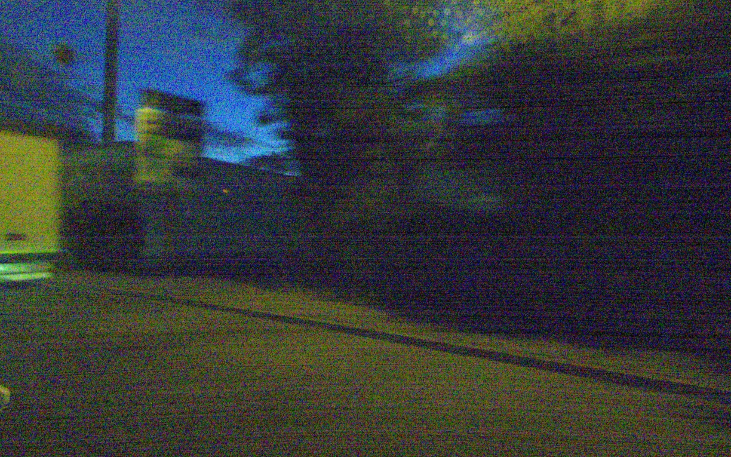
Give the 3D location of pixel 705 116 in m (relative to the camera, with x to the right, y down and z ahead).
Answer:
(4.88, -1.54, 5.84)

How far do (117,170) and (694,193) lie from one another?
17365 mm

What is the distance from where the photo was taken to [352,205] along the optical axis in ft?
29.6

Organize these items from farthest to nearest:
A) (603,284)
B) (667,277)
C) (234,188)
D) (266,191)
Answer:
(266,191) > (234,188) > (603,284) > (667,277)

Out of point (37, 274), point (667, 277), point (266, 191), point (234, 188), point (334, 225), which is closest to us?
point (667, 277)

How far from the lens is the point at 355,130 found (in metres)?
9.22

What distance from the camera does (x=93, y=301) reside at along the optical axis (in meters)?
8.98

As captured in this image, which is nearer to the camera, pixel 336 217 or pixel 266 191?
pixel 336 217

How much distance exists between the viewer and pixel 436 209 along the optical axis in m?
7.78

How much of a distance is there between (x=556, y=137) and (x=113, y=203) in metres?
14.8

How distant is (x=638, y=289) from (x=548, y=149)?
207 cm

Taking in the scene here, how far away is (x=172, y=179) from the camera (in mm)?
13536

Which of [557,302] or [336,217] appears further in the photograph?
[336,217]

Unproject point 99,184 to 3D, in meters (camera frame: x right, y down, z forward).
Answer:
(-10.17, -1.63, 16.62)

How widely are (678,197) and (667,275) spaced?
0.93 metres

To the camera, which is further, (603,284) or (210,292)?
(210,292)

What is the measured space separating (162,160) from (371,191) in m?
8.21

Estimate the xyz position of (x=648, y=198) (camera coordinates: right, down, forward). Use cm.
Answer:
(357, -36, 516)

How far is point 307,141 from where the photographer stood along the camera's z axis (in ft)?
35.1

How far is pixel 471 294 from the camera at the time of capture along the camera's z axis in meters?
6.93

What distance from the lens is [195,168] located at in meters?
14.0

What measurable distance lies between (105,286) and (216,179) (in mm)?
9259

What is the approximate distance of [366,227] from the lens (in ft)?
28.0
